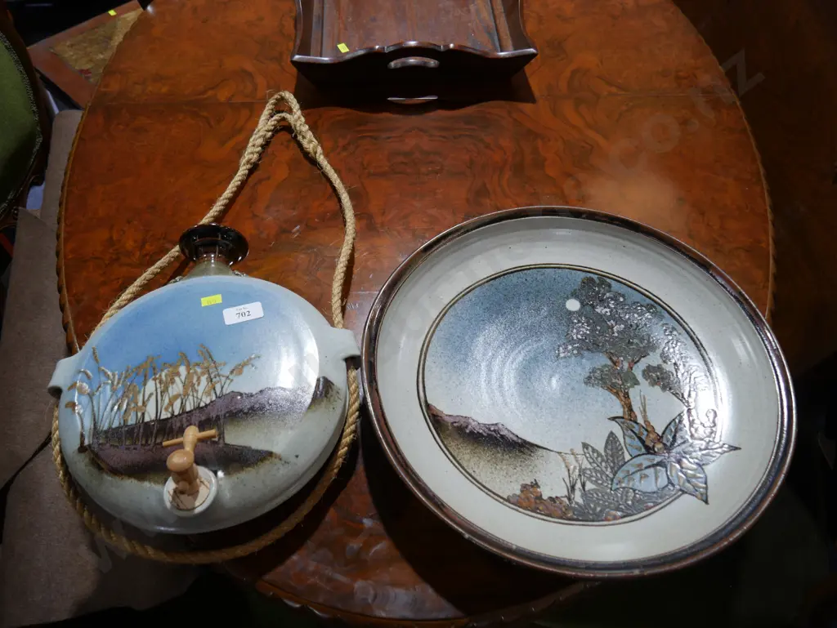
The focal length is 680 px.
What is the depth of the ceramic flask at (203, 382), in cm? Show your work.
Endpoints: (306, 299), (101, 507)
Real span ≈ 29.3 cm
Span in the image = √((306 - 101)² + (507 - 299)²) = 292 px
Depth = focal length × real span / span in the image = 680 × 29.3 / 292 = 68.2 cm
